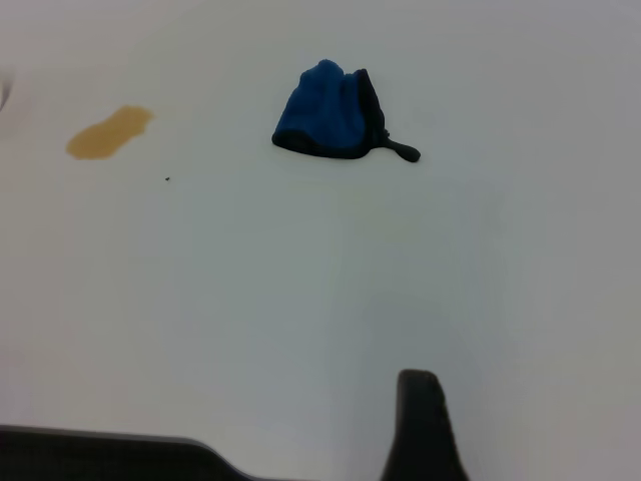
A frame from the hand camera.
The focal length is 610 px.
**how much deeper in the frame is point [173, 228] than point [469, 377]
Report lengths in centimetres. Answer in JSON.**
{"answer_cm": 8.0}

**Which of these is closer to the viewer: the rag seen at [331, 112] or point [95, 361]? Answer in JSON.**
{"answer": "point [95, 361]"}

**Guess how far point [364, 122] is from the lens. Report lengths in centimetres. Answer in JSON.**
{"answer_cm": 62.4}

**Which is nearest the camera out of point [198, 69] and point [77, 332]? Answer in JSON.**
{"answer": "point [77, 332]"}

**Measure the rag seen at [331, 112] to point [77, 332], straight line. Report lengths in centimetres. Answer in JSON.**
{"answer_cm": 32.0}

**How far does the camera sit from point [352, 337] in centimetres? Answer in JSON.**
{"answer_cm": 50.8}

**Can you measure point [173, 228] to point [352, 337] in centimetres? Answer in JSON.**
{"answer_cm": 19.6}

